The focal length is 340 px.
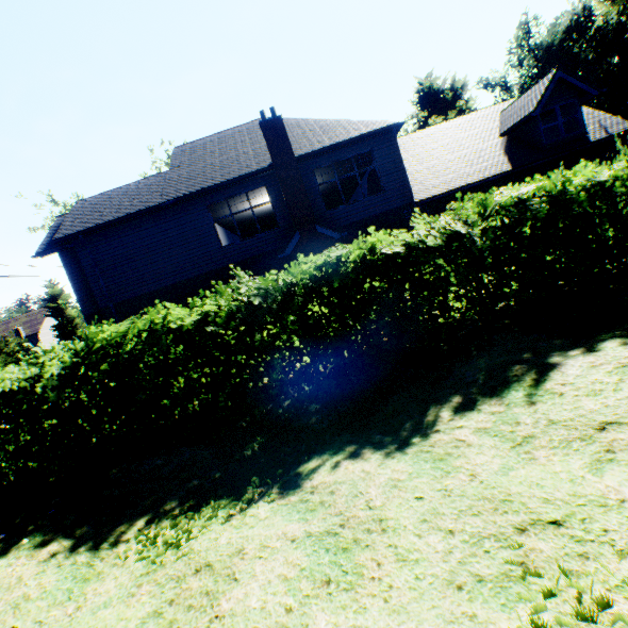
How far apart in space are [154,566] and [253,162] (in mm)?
15326

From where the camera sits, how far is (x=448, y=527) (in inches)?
111

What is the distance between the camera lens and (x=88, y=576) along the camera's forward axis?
148 inches

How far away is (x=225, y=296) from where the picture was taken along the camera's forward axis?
6311mm

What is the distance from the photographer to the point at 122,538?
14.0 ft

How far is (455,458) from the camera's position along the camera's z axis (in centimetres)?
362

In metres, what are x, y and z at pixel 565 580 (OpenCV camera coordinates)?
(1.58, 1.67, 2.17)

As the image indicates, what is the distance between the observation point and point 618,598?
6.49ft

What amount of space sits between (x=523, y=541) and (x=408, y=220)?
14.5 metres

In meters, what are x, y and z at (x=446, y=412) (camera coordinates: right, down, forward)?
(1.70, 1.26, 4.41)

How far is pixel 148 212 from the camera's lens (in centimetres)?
1485

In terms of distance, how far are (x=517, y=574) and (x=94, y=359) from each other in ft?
22.1

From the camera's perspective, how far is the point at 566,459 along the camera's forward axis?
309 cm

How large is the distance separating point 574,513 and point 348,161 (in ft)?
57.2

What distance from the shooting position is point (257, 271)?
15.6 metres

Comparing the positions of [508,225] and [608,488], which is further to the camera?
[508,225]

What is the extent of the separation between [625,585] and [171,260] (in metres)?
16.3

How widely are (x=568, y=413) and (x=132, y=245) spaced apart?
54.2 ft

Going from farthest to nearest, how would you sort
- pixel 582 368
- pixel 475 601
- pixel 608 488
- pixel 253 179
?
pixel 253 179, pixel 582 368, pixel 608 488, pixel 475 601

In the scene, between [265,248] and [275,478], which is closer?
[275,478]

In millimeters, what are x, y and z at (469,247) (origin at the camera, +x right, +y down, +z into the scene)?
(2762, -1194, 6016)

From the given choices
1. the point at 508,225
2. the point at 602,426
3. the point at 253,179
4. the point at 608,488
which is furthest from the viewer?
the point at 253,179

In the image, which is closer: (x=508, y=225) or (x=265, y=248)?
(x=508, y=225)
